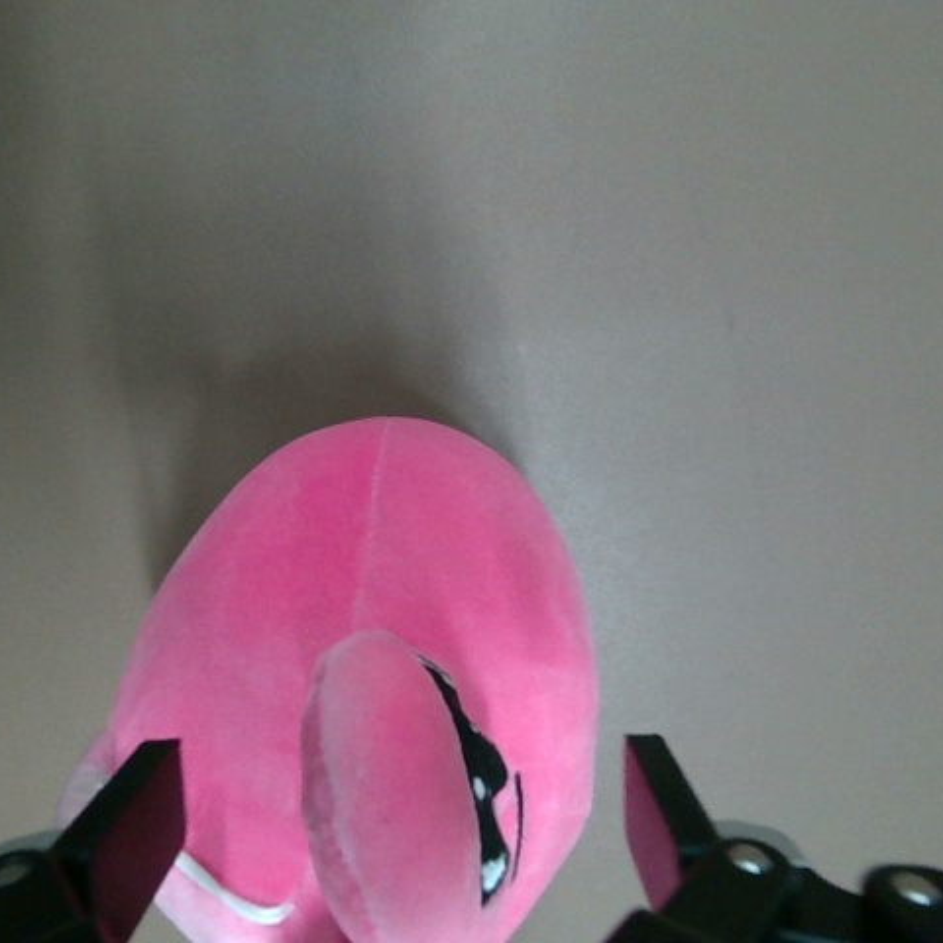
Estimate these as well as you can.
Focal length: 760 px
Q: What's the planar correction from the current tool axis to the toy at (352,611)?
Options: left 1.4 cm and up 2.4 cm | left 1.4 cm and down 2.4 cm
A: left 1.4 cm and up 2.4 cm
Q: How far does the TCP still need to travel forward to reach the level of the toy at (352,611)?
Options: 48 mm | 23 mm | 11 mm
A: 23 mm
